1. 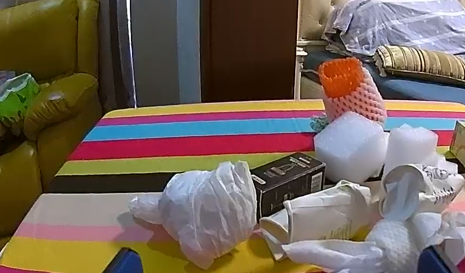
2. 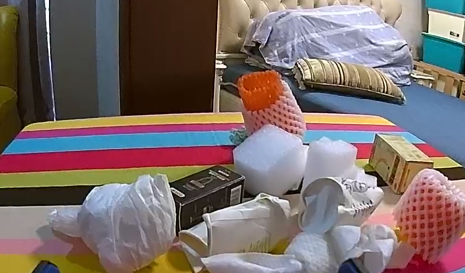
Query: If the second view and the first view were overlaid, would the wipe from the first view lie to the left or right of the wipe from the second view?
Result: right
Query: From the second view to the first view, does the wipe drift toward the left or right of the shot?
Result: right
